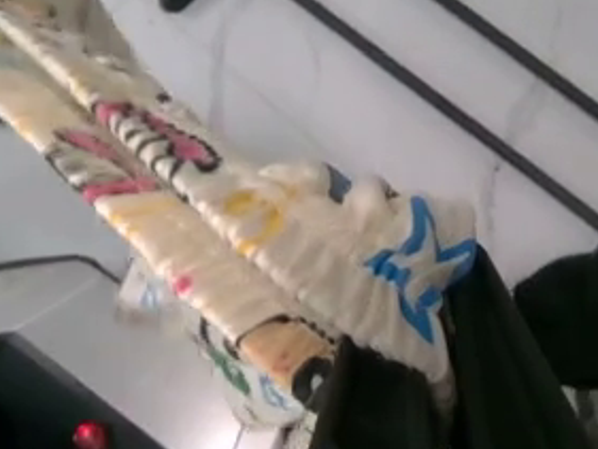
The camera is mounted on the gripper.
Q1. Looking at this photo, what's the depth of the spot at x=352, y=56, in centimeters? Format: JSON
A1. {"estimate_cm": 101.8}

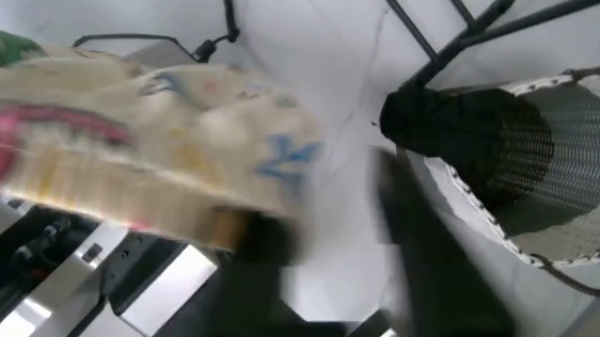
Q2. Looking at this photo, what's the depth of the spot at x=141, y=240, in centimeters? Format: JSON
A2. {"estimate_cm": 46.5}

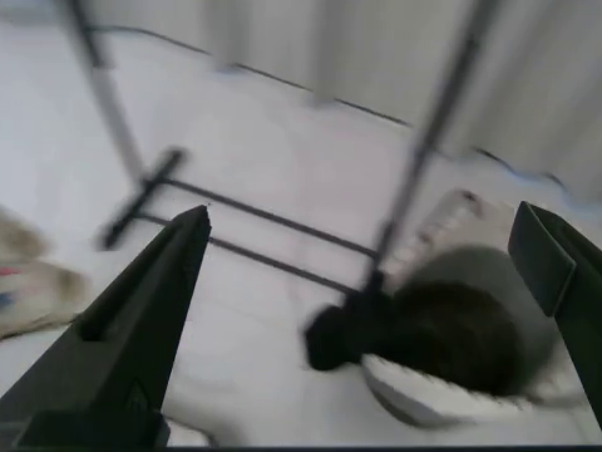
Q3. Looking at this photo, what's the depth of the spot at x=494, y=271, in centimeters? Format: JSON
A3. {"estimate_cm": 91.5}

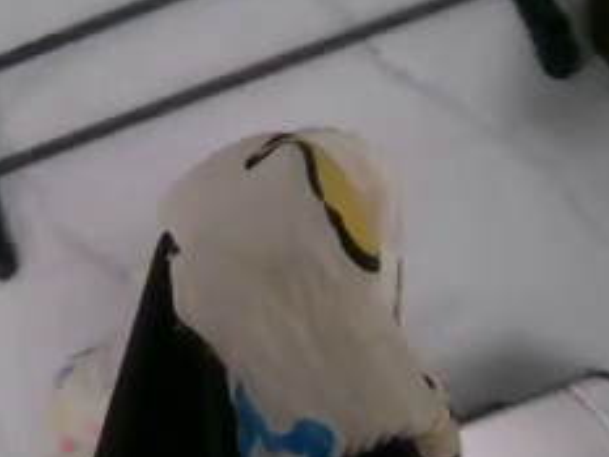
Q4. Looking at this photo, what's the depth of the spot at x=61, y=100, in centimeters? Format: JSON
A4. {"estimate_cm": 107.3}

